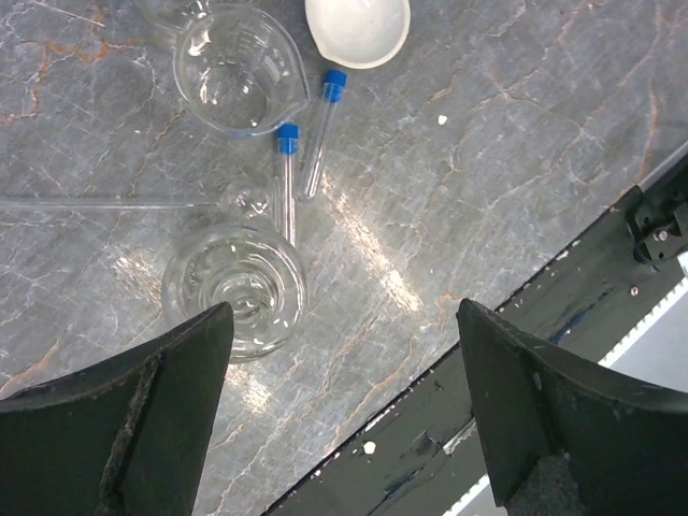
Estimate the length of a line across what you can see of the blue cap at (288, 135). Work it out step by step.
Real size ≈ 1.8 cm
Edge pixels: (288, 124), (288, 153)
Apparent size = 153 - 124 = 29 px
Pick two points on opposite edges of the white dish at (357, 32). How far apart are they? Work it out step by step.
Real size ≈ 5.9 cm
Edge pixels: (312, 34), (406, 34)
Apparent size = 406 - 312 = 94 px
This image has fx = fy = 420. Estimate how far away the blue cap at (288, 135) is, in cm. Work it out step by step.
Depth = focal length × real size / apparent size = 420 × 1.8 / 29 = 26.1 cm
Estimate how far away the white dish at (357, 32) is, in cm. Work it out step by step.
Depth = focal length × real size / apparent size = 420 × 5.9 / 94 = 26.4 cm
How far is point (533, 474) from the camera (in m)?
0.089
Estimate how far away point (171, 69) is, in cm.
24.3
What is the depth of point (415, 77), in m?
0.289
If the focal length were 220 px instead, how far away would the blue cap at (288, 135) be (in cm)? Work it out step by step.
Depth = focal length × real size / apparent size = 220 × 1.8 / 29 = 13.7 cm
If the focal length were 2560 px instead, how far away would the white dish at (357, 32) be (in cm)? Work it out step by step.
Depth = focal length × real size / apparent size = 2560 × 5.9 / 94 = 160.7 cm
